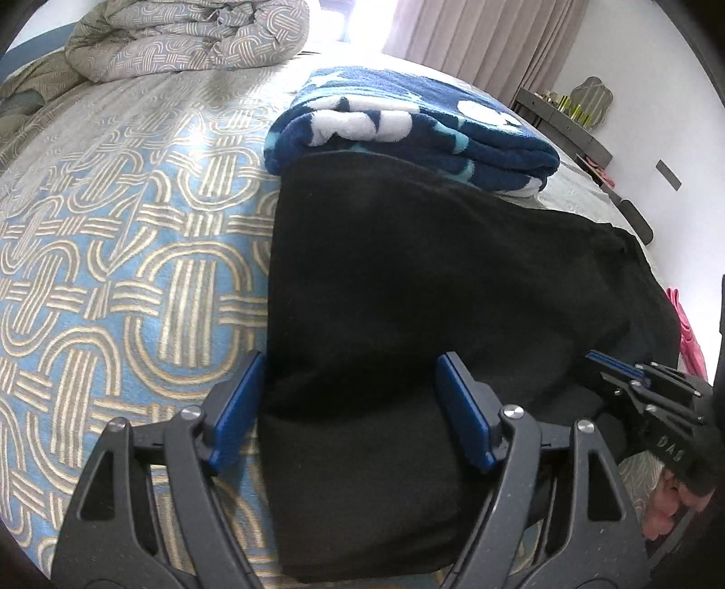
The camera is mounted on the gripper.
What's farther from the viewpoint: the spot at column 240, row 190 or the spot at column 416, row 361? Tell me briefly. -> Looks like the spot at column 240, row 190.
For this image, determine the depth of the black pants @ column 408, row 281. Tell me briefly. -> About 13.3 cm.
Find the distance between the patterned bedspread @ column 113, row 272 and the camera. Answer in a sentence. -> The patterned bedspread @ column 113, row 272 sits about 11.3 cm away.
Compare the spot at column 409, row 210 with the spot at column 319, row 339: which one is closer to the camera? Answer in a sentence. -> That's the spot at column 319, row 339.
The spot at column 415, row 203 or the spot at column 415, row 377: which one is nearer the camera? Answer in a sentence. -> The spot at column 415, row 377 is the nearer one.
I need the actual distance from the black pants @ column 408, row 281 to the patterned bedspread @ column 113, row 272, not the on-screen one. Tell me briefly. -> Close to 16.0 cm.
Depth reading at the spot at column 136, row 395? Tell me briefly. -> Roughly 8.5 cm from the viewpoint.
